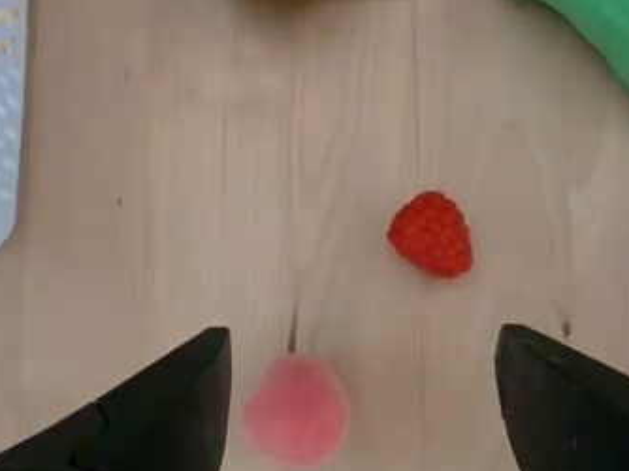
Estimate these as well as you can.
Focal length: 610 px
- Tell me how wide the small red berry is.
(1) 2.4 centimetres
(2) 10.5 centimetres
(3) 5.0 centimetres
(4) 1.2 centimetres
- (1)
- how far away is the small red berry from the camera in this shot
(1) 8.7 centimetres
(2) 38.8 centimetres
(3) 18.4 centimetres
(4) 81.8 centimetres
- (3)
